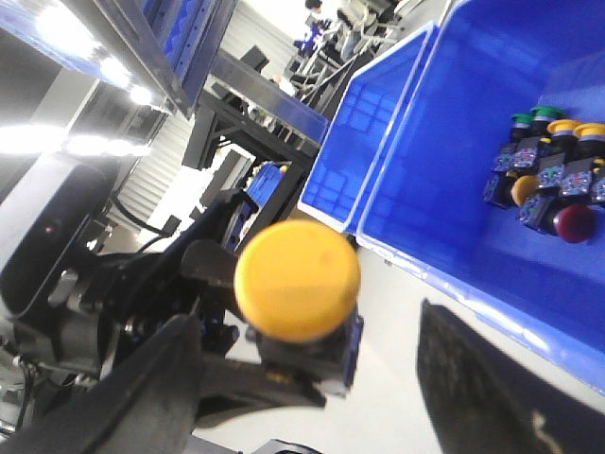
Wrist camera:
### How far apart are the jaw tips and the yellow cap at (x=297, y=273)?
Approximately 0.027 metres.

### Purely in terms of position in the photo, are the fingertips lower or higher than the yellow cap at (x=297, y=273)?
Lower.

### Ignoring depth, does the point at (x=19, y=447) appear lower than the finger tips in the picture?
Yes.

